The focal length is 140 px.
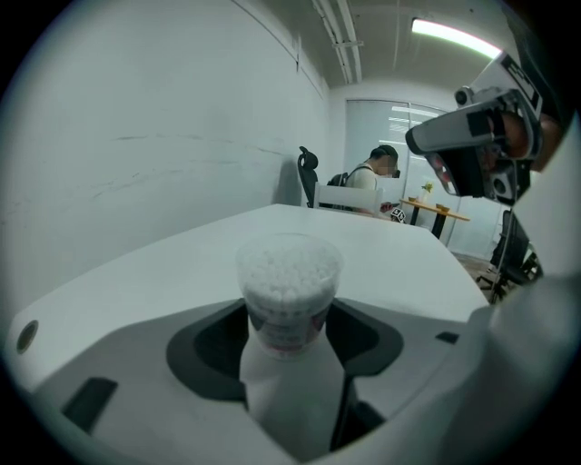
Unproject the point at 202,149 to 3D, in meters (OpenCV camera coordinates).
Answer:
(-0.374, -0.359, 0.480)

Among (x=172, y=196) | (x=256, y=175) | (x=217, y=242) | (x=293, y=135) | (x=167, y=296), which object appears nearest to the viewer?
(x=167, y=296)

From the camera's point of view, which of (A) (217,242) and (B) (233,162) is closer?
(A) (217,242)

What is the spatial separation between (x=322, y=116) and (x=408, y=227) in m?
2.10

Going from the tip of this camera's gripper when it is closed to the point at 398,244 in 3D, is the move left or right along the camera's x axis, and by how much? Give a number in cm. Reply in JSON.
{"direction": "right", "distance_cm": 22.4}

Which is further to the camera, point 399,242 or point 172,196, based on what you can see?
point 172,196

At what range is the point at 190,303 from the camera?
4.69 inches

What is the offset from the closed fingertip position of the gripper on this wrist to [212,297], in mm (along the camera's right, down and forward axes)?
(-93, 19, 22)

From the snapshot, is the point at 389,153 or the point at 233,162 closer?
the point at 233,162

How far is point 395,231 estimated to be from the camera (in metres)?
0.32

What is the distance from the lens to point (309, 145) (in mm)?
1406

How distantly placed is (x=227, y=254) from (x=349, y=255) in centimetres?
20.2

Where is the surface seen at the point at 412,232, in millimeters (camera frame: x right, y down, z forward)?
(351, -1, 315)

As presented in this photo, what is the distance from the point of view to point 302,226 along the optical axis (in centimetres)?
34.5

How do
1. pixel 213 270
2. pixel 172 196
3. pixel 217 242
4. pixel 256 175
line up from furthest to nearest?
pixel 256 175, pixel 172 196, pixel 217 242, pixel 213 270

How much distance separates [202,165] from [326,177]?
2074mm

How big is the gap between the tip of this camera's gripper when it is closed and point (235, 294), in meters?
0.08

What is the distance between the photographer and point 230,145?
0.59m

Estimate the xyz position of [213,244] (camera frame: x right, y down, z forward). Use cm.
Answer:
(-14.8, 2.4, 24.7)

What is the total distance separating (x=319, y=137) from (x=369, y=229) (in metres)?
1.83

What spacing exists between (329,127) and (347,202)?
2083 mm

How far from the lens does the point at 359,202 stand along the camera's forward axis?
2.131ft

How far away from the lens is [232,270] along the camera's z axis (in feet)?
0.59

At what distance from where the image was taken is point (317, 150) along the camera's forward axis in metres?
1.64

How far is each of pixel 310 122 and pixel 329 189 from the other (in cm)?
118.4

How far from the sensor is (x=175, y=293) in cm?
12.8

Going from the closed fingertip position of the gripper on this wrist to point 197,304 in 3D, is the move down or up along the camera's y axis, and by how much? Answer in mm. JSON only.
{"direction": "down", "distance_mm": 24}
